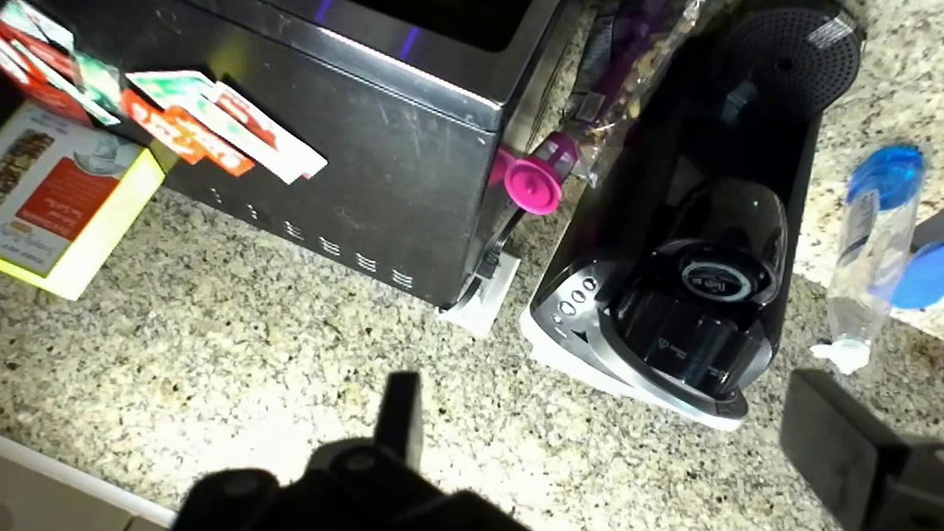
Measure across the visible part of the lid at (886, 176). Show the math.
True span: about 6.7 cm
Edges: (879, 209), (893, 145)
Span in the image = sqrt((893 - 879)^2 + (209 - 145)^2) = 66 px
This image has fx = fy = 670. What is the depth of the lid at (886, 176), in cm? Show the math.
Depth = focal length * true span / span in the image = 670 * 6.7 / 66 = 68.0 cm
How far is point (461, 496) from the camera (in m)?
0.10
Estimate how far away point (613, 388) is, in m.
0.66
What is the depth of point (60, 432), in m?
0.70
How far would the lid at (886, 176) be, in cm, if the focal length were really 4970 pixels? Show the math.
Depth = focal length * true span / span in the image = 4970 * 6.7 / 66 = 504.5 cm
